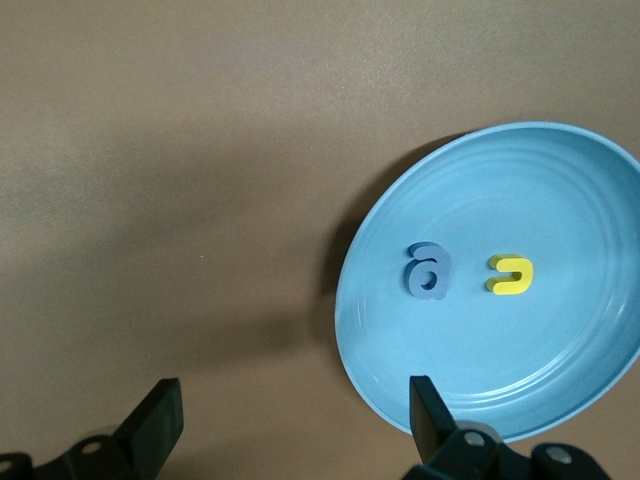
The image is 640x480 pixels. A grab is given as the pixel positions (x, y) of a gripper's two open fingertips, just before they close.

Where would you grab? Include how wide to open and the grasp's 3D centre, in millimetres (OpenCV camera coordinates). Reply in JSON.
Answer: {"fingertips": [[387, 268], [463, 269]], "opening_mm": 46, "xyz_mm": [60, 16, 225]}

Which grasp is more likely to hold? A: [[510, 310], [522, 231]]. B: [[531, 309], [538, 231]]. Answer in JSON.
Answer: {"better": "A", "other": "slips"}

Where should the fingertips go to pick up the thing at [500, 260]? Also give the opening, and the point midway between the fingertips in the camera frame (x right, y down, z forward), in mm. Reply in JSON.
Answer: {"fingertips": [[472, 273], [542, 271]], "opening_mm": 45, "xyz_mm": [111, 19, 231]}

